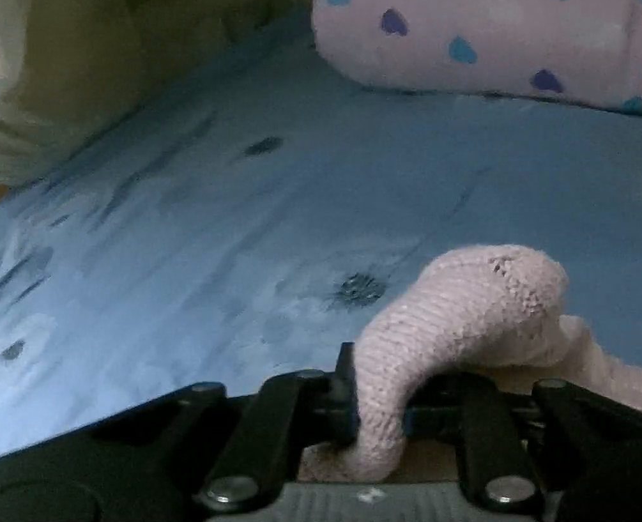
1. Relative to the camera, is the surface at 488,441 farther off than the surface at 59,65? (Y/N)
N
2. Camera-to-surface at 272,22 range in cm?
128
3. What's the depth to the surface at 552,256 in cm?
34
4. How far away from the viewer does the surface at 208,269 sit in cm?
46
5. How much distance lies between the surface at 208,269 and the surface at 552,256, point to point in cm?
32
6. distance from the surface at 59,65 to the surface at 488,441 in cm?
101
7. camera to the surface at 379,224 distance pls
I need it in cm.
45
